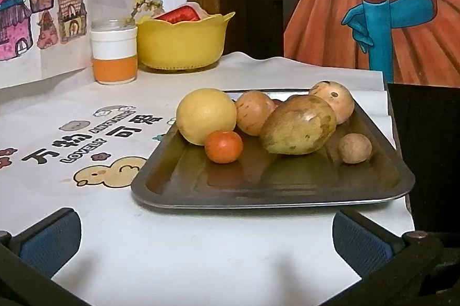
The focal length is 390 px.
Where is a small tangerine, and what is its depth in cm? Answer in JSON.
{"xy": [224, 147], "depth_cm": 32.9}
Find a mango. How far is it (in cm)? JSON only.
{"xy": [298, 125], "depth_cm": 31.9}
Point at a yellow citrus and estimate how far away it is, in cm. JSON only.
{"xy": [206, 116], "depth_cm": 35.7}
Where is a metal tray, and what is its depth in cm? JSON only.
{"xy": [272, 183], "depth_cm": 29.4}
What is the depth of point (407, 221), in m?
0.23
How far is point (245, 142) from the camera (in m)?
0.38
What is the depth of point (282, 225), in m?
0.24
